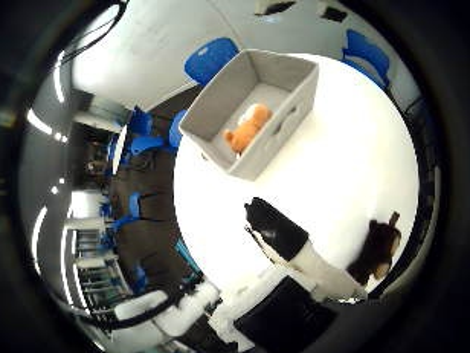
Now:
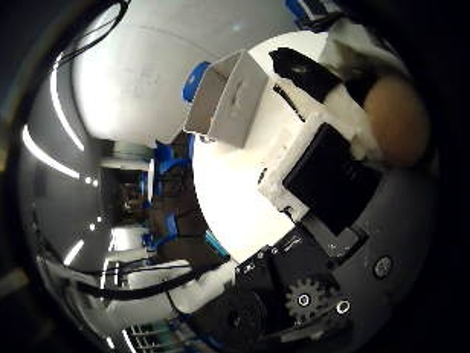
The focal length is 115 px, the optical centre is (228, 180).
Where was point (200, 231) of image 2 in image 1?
[163, 218]
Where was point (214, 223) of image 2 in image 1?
[192, 245]
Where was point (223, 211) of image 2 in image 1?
[206, 238]
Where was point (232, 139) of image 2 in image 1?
[247, 176]
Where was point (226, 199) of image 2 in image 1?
[213, 228]
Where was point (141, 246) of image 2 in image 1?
[98, 216]
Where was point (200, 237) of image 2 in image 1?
[162, 225]
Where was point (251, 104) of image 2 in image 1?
[284, 137]
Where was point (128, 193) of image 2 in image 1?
[94, 152]
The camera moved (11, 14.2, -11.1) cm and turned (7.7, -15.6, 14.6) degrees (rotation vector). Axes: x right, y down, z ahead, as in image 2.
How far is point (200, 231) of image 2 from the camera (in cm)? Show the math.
In image 1: (163, 218)
Lens distortion: too large to triangulate
Depth ≈ 204.1 cm
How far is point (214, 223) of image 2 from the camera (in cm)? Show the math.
In image 1: (192, 245)
Lens distortion: too large to triangulate
Depth ≈ 52.1 cm
